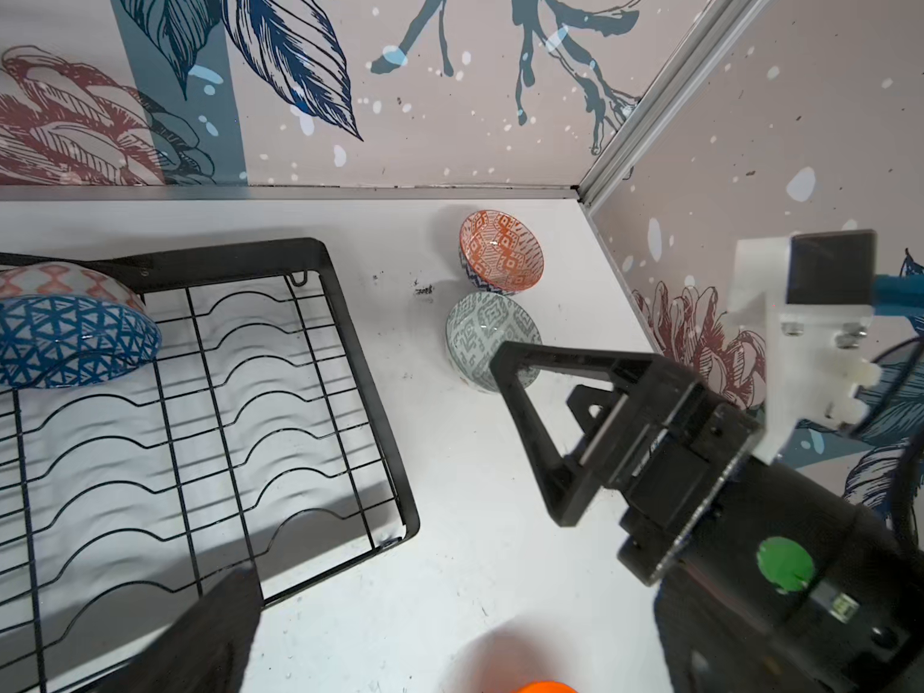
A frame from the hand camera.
Query: you're the gripper. is the dark-blue geometric bowl at (x=53, y=338) less than 0.77 m from your fingertips?
Result: yes
